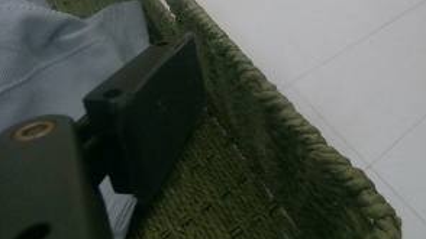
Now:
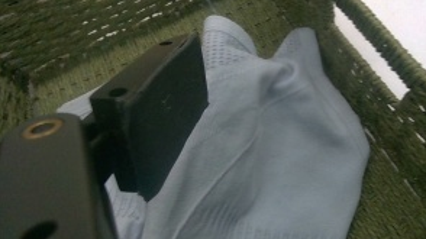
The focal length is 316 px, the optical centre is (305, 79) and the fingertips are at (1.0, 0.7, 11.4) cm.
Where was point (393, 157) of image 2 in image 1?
[223, 123]
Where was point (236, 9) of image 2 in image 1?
out of view
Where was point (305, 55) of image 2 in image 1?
[127, 24]
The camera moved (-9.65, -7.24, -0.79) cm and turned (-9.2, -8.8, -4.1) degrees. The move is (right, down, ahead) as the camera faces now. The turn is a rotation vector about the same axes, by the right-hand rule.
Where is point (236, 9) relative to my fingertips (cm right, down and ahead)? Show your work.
Match in image 1: out of view, so can't triangulate
Depth by eye: about 32.9 cm
Right of the camera = (x - centre x) * depth / focal length = (236 - 305) * 32.9 / 316 = -7.2 cm
Down from the camera = (y - centre y) * depth / focal length = (9 - 79) * 32.9 / 316 = -7.3 cm
Offset = (right, down, depth) - fingertips = (-7.2, -7.3, 32.9) - (1.0, 0.7, 11.4) = (-8.2, -8.0, 21.5) cm
Would the fingertips close on that exact spot? no
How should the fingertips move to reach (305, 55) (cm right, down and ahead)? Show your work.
Match in image 1: (127, 24)
Lens distortion: small
With the camera's turn undone = (127, 24) rotated by (9.2, 8.8, 4.1) degrees = (186, -35)
Parallax in x = 186 - 305 = -119 px
Pixels from centre = 186 - 305 = -119 px
Depth = (focal length * move right - pixels from centre * move ahead) / parallax = (316 * (-9.65) - (-119) * (-0.79)) / (-119) = (-3049.4 - 94.01) / (-119) = -3143.41 / (-119) = 26.4 cm
Right of the camera = (x - centre x) * depth / focal length = (305 - 305) * 26.4 / 316 = 0.0 cm
Down from the camera = (y - centre y) * depth / focal length = (55 - 79) * 26.4 / 316 = -2.0 cm
Offset = (right, down, depth) - fingertips = (0.0, -2.0, 26.4) - (1.0, 0.7, 11.4) = (-1.0, -2.7, 15.0) cm
Would the fingertips close on that exact spot? no
